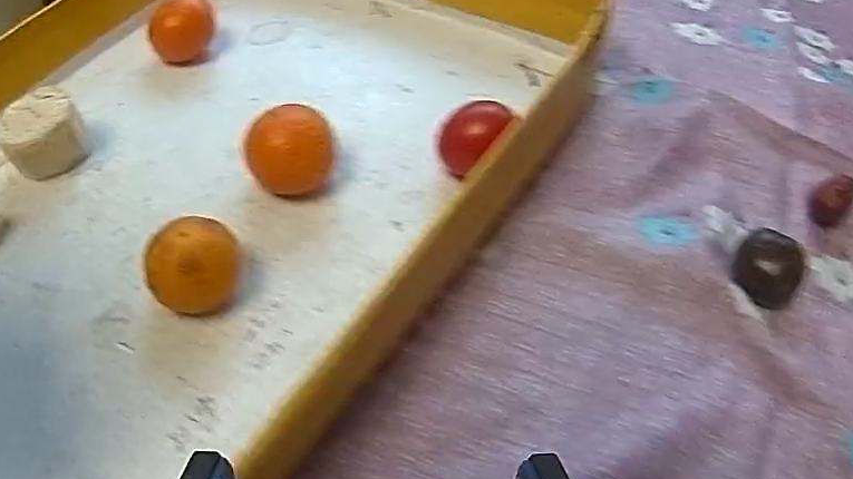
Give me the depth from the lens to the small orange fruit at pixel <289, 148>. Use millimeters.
238 mm
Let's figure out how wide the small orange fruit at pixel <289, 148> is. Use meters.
0.033 m
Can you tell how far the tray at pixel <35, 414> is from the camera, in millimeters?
202 mm
